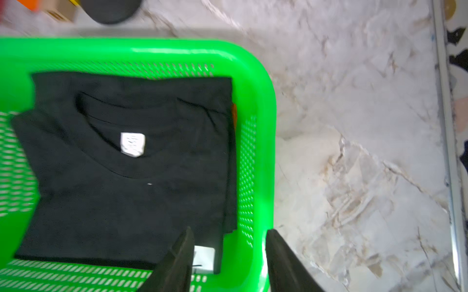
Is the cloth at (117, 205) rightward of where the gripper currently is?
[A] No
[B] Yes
A
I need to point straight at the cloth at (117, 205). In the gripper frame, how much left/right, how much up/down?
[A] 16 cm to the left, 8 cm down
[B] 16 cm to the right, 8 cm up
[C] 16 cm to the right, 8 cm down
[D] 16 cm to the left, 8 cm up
A
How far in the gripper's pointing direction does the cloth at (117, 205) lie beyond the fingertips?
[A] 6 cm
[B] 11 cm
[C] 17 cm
B
